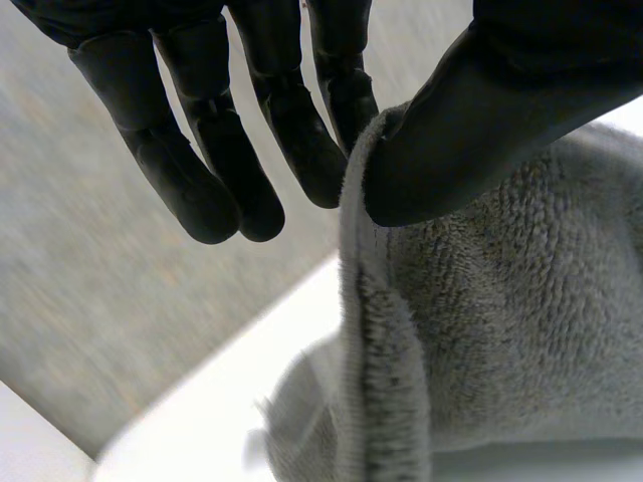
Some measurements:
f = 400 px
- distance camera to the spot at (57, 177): 0.546m
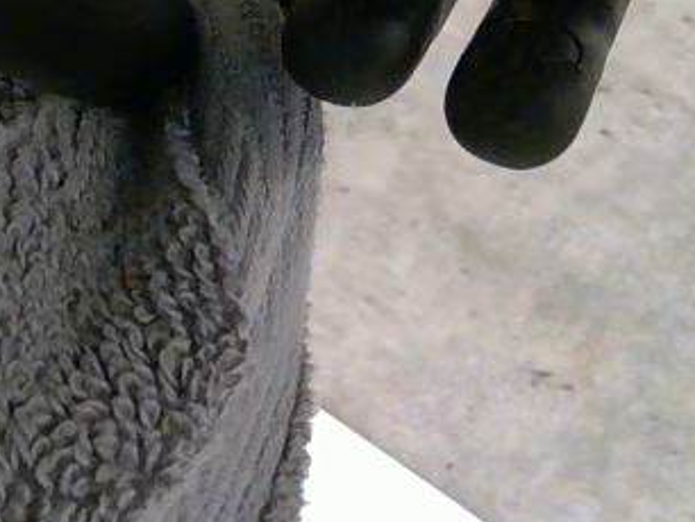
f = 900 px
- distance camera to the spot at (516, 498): 0.640m
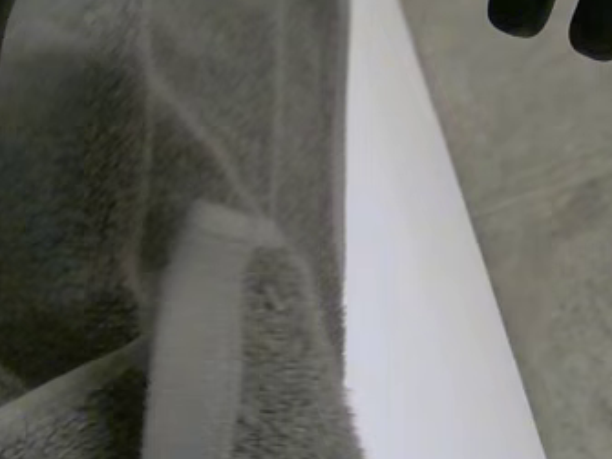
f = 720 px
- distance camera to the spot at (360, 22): 0.633m
